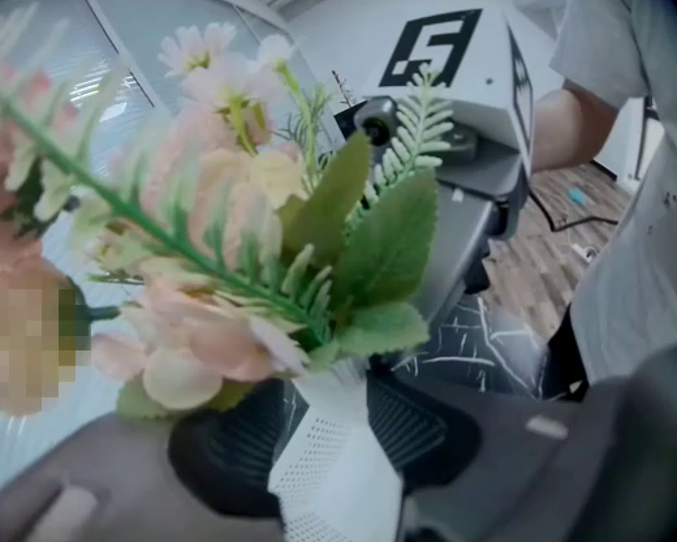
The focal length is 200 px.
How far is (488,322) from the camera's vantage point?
0.454 m

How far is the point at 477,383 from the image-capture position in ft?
1.202

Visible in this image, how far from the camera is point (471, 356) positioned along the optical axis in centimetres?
41.4

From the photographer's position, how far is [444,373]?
412 mm

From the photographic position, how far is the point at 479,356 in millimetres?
407

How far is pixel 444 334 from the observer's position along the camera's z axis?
478 millimetres

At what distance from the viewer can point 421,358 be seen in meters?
0.457

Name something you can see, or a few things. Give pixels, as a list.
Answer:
- white wrap (336,467)
